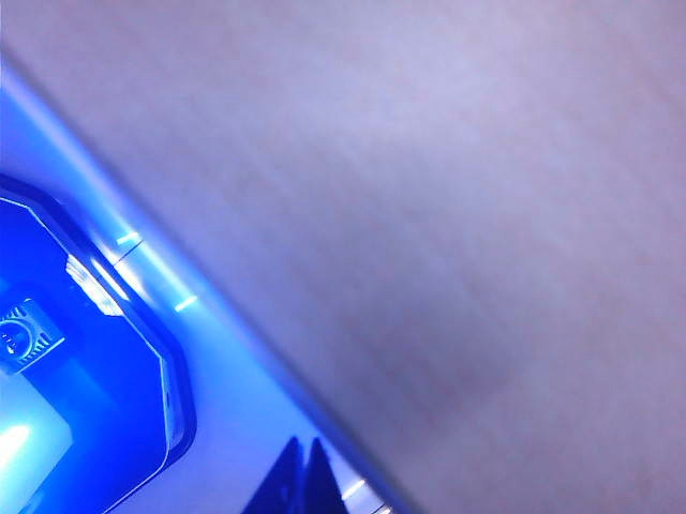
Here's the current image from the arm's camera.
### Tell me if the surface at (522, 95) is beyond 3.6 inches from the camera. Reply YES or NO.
NO

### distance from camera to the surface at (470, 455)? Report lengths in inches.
about 1.9 inches

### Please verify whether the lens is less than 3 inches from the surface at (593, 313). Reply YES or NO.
YES

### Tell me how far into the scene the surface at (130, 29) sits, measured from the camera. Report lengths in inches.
about 1.6 inches

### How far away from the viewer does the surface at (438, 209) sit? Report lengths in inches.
about 1.8 inches

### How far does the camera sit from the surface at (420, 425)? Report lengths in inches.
about 1.9 inches

